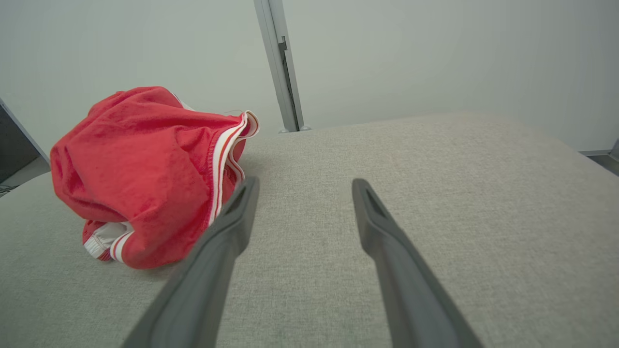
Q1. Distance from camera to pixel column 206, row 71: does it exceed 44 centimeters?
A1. yes

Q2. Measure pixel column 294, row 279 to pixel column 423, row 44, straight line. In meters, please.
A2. 0.635 meters

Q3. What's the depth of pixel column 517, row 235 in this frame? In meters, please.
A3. 0.198 meters

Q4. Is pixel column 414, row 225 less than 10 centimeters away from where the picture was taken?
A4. no

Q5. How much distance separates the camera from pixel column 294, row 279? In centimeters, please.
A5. 19.6 centimeters

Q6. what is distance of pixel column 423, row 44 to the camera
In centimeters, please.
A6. 58.1 centimeters

